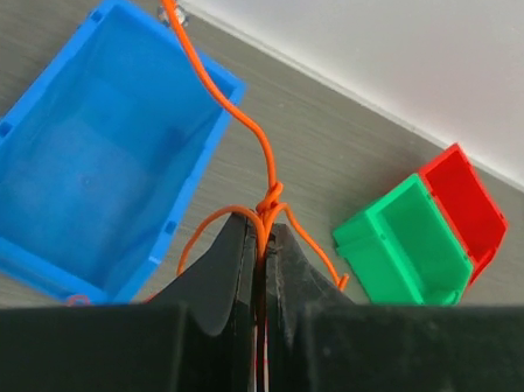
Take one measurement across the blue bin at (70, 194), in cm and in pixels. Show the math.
Real size ≈ 14.8 cm
Opposite edges: (13, 106), (187, 204)
Apparent size = √((187 - 13)² + (204 - 106)²) = 200 px
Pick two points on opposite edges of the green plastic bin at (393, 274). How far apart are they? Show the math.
Real size ≈ 13.4 cm
Opposite edges: (364, 288), (449, 228)
Apparent size = √((449 - 364)² + (288 - 228)²) = 104 px
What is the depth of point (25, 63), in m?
0.50
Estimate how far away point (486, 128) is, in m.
0.82
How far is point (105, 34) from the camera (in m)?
0.48
